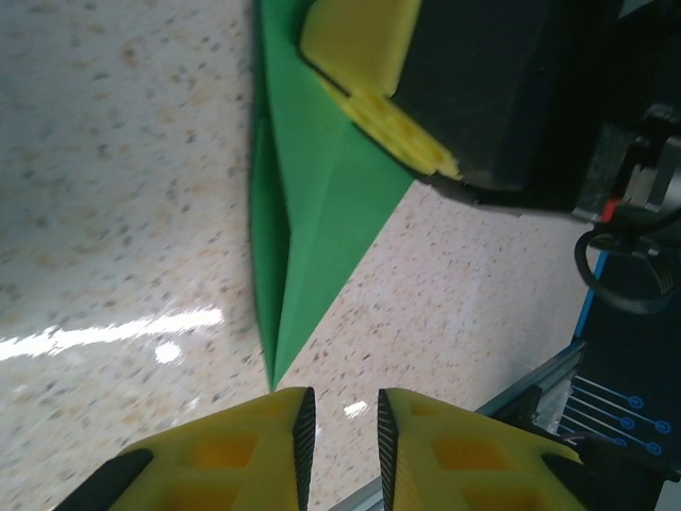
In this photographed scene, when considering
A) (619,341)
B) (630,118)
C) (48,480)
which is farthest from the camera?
(619,341)

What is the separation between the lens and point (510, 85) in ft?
0.354

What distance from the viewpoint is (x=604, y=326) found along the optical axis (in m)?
0.637

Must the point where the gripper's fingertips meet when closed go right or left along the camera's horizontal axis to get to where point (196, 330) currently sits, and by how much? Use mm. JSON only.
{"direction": "left", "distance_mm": 51}

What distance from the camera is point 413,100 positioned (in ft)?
0.355

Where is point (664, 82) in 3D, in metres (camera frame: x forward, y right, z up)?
(0.094, 0.074, 0.039)

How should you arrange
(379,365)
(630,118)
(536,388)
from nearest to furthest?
(630,118)
(379,365)
(536,388)

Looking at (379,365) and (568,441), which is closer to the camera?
(379,365)

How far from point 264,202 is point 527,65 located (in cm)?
9.0

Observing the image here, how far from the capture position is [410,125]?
117 millimetres

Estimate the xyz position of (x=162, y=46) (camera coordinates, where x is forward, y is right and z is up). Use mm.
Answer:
(109, -47, 55)

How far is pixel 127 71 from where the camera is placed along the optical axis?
10.5cm

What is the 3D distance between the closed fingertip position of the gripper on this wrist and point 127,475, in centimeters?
4.8

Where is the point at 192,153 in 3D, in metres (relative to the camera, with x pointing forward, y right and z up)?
(0.123, -0.044, 0.030)

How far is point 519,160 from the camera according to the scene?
11.6 centimetres

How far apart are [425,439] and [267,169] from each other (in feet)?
0.335

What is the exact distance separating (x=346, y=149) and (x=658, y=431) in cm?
71.4

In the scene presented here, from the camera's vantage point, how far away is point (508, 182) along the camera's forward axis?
117 mm

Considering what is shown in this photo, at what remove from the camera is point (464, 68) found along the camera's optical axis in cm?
10.7

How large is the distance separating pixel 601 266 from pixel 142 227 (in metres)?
0.673

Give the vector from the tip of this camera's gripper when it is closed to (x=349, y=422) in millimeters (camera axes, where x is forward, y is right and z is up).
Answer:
(135, 4, -58)

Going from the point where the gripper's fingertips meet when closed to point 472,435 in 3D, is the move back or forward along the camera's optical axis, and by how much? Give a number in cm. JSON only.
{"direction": "back", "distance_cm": 2.5}

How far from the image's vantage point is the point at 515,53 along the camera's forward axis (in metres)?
0.107

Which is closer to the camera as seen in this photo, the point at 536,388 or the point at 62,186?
the point at 62,186

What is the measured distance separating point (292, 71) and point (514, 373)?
40.1 cm

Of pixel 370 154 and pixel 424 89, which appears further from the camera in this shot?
pixel 370 154

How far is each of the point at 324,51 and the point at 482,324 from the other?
26.3cm
